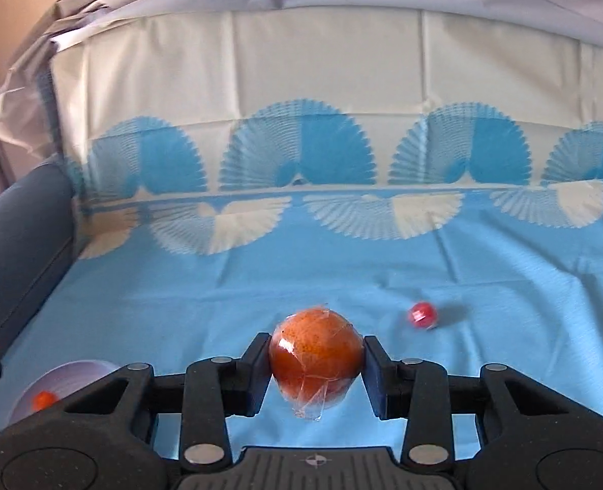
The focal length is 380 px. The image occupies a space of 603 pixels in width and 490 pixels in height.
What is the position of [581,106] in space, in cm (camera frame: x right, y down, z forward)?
(51.2, -26.2, 52.9)

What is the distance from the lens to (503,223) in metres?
0.525

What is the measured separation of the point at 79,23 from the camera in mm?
567

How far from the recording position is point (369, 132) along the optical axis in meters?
0.609

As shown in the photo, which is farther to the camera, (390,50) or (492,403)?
(390,50)

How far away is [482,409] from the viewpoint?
79 mm

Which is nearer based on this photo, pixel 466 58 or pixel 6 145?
pixel 466 58

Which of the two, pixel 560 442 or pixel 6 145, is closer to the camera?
pixel 560 442

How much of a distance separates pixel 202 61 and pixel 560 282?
64.0 centimetres

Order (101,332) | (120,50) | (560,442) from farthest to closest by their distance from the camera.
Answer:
(120,50) → (101,332) → (560,442)

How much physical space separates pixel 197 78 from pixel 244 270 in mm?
343

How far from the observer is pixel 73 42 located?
56.9 centimetres

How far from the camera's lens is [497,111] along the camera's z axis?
0.563 metres

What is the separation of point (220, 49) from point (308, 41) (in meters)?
0.148

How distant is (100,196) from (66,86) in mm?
245

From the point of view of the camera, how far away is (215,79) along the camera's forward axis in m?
0.594

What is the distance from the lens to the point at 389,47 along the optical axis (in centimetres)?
55.0

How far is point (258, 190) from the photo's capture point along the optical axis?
66.7 cm

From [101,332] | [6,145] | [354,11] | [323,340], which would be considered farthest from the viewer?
[6,145]

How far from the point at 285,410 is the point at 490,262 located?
1.063ft

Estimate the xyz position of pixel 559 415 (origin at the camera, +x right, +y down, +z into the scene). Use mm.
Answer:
(51, 34, 58)

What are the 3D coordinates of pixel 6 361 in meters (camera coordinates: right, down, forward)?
(-0.434, 0.164, 0.413)

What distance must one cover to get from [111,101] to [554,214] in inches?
31.65
